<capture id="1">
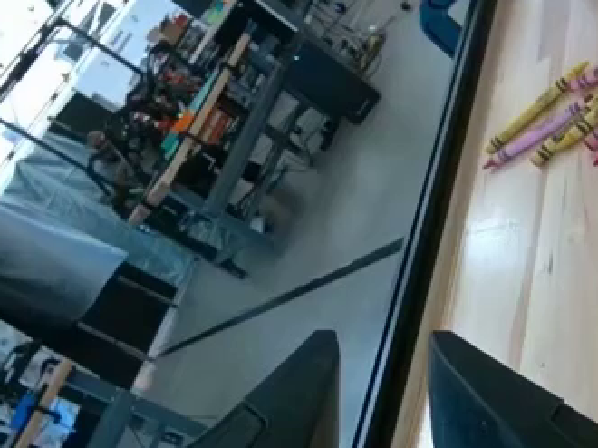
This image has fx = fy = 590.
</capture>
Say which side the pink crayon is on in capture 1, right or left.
right
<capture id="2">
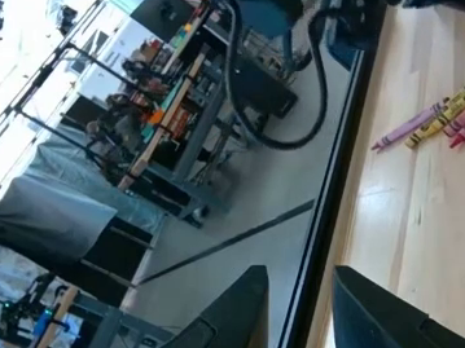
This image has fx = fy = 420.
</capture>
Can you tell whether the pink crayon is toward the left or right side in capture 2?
right
